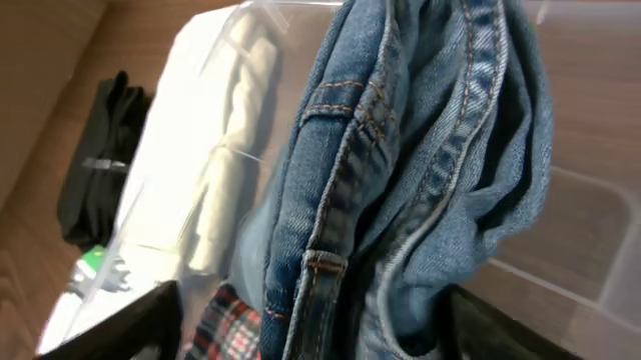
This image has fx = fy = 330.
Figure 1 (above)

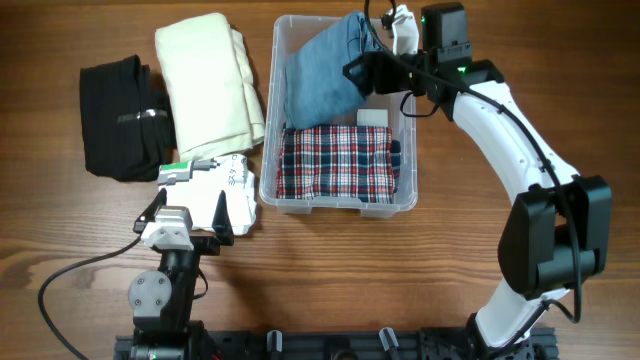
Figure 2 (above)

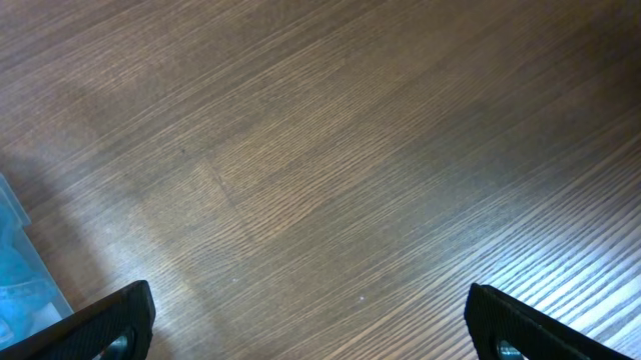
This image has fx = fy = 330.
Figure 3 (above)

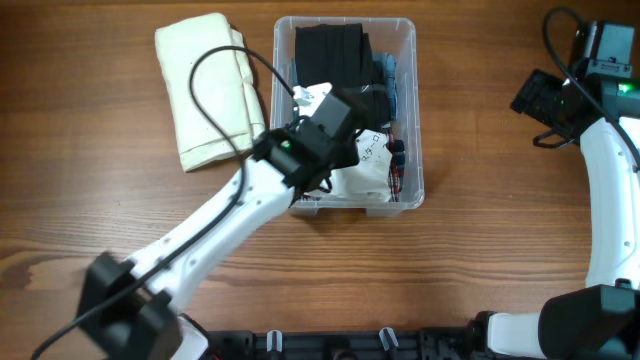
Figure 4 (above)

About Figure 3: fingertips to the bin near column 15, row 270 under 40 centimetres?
yes
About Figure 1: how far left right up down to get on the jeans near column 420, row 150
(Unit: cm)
The offset is 2.8 centimetres right and 4.1 centimetres up.
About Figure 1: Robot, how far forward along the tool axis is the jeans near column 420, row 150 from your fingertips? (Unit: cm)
Something like 1.2 centimetres.
